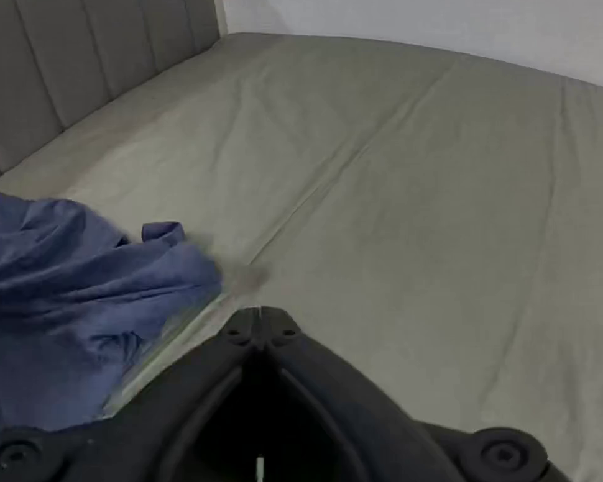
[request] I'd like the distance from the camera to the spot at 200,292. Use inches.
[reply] ~13.6 inches
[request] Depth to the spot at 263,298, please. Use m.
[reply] ~0.344 metres
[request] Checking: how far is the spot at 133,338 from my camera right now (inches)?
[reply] ~12.2 inches
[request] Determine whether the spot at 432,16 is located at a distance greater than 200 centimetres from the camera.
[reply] nope
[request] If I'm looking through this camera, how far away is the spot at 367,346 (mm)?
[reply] ~309 millimetres
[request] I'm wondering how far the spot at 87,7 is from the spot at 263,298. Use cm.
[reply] ~70.9 centimetres
